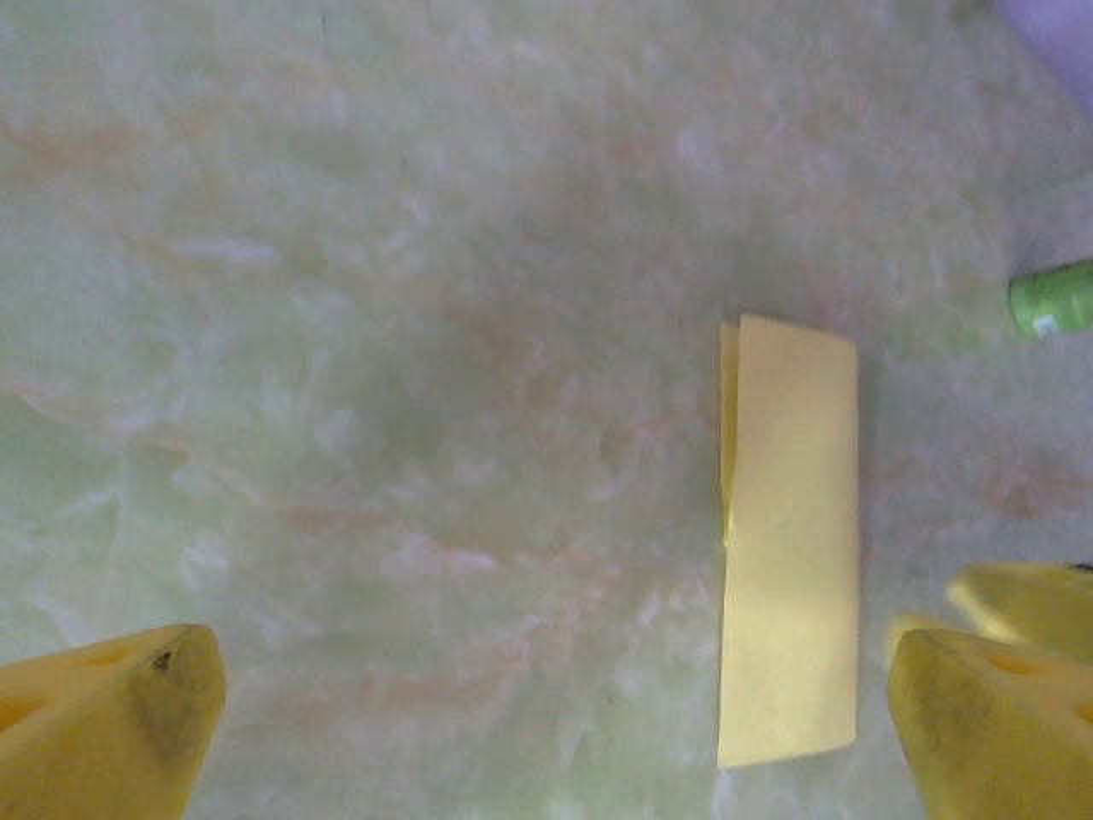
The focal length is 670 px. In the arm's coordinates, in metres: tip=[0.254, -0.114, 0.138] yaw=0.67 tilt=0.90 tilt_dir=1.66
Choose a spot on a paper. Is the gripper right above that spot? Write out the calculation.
Paper: pixel (788, 376)
Where the gripper would land: (307, 577)
Gap right in the picture ≈ 0.229 m
Gap up in the picture ≈ 0.097 m
Picture right, in the arm's axes = (cos(yaw), sin(yaw)) = (cos(0.67), sin(0.67)) = (0.784, 0.621)
Picture up, in the arm's axes = (-sin(yaw), cos(yaw)) = (-0.621, 0.784)
Move = gap right · picture right + gap up · picture up = 0.229 · (0.784, 0.621) + 0.097 · (-0.621, 0.784) = (0.119, 0.218) m
New position = tip + move = (0.254, -0.114) + (0.119, 0.218) = (0.373, 0.104) m
Length of the move = √(0.119² + 0.218²) = 0.248 m
Lined up (within 0.02 m)? 0.248 ≥ 0.02, so no
